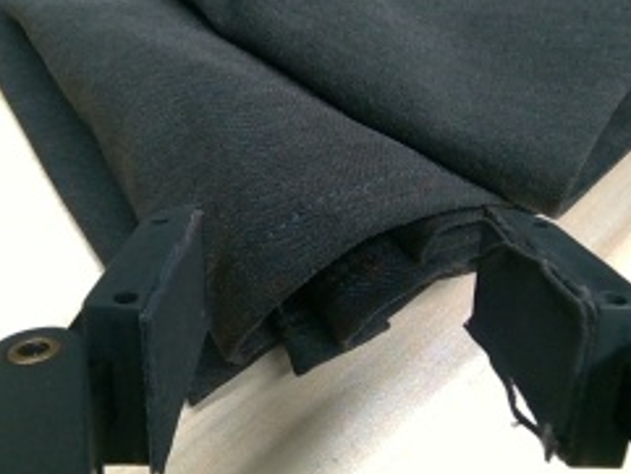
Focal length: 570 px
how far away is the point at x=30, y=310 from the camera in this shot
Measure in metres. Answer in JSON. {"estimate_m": 0.136}
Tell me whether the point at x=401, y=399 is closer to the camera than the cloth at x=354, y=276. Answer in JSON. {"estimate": false}
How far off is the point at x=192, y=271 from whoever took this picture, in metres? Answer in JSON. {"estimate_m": 0.087}
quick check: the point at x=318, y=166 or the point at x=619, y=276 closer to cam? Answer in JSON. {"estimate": "point at x=619, y=276"}
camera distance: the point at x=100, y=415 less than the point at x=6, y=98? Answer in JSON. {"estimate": true}
